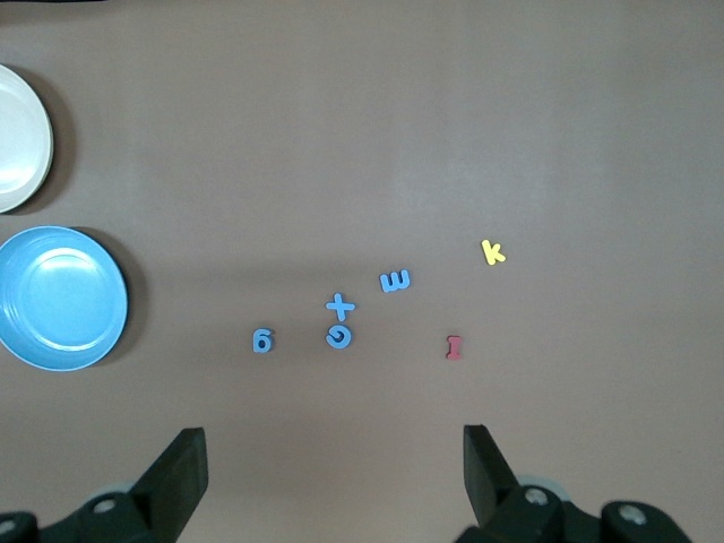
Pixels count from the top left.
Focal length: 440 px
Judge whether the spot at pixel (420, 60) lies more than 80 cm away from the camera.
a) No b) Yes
a) No
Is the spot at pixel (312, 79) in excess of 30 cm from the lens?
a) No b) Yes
b) Yes
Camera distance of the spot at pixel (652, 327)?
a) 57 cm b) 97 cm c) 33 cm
a) 57 cm
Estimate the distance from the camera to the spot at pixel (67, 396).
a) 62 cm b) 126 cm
a) 62 cm
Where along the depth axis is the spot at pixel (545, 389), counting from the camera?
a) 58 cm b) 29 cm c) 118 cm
a) 58 cm
